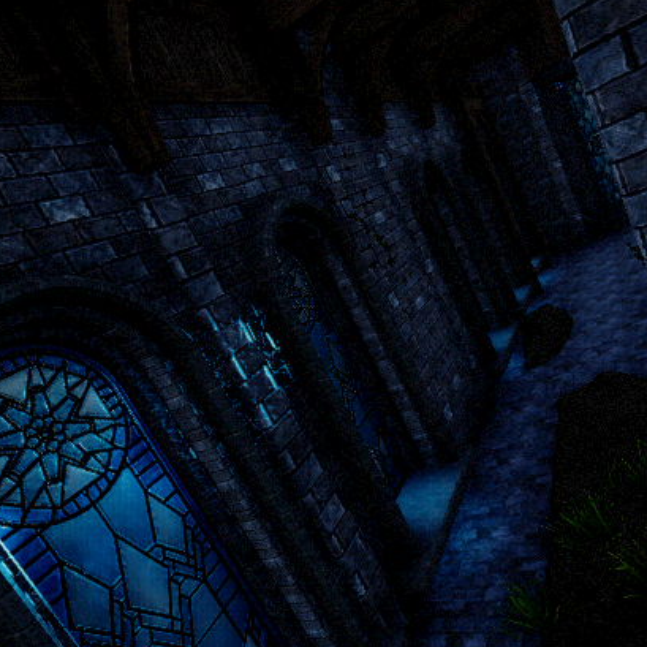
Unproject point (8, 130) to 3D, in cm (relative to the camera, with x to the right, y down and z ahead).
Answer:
(-208, -130, 376)

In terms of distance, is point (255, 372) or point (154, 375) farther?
point (255, 372)

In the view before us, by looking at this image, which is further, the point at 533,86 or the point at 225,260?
the point at 533,86

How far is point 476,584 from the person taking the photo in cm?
552

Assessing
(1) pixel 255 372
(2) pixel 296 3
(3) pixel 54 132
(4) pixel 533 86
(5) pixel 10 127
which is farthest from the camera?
(4) pixel 533 86

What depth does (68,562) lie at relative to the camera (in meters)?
3.59

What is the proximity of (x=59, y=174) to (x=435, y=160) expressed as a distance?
849 cm

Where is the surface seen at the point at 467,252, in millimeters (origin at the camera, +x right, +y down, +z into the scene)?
(3163, -1539, 10629)

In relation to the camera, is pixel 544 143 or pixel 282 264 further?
pixel 544 143

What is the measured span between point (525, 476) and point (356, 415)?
2.61 metres

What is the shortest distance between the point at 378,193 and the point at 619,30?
5798 millimetres

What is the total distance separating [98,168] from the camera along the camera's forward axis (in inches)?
166

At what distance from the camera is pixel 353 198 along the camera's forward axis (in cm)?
736

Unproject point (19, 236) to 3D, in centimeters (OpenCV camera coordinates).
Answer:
(-192, -56, 359)

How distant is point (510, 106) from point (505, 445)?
1312 centimetres

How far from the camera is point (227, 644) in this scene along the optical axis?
167 inches

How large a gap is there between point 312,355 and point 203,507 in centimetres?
166

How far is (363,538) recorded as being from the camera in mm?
5166

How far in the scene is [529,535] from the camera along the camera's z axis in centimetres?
576

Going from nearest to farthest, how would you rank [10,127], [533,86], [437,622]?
[10,127], [437,622], [533,86]

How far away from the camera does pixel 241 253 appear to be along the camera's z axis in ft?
16.9

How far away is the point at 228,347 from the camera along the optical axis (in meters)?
4.57

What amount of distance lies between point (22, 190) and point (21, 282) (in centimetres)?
84
